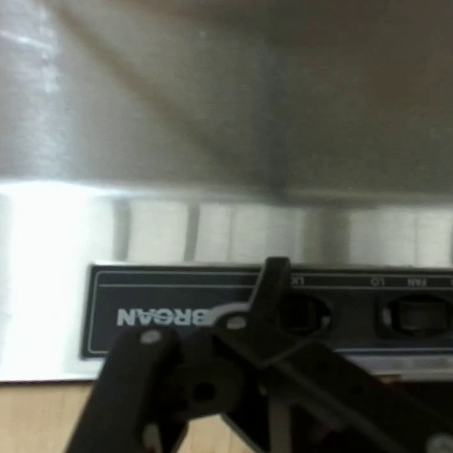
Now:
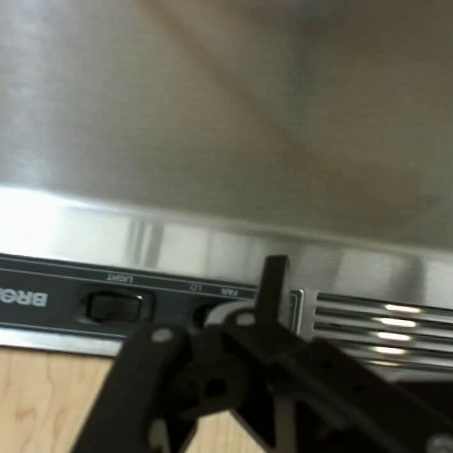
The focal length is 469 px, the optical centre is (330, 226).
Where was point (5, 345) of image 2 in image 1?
hidden
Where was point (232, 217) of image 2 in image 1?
[407, 193]
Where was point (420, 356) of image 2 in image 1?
out of view
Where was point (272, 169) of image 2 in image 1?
out of view
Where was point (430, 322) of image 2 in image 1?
out of view
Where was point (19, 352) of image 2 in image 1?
hidden
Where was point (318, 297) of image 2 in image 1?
out of view
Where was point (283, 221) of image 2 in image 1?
out of view
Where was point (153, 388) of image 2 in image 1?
on the gripper
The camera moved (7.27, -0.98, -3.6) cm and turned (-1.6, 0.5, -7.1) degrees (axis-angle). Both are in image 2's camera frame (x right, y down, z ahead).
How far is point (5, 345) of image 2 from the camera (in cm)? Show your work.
Same point in image 1: hidden, so can't triangulate
Estimated depth ≈ 19.4 cm
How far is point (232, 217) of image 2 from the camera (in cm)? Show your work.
Same point in image 1: (407, 193)
Lens distortion: small
Corrected for the turn = (407, 193) rotated by (1.6, -0.5, 7.1) degrees = (407, 189)
Disparity in x = 407 - 232 = 175 px
Pixels from centre = 407 - 330 = 77 px
Depth = (focal length · move right - pixels from centre · move ahead) / disparity = (469 · 7.27 - 77 · (-3.6)) / 175 = (3409.63 - (-277.2)) / 175 = 3686.83 / 175 = 21.1 cm
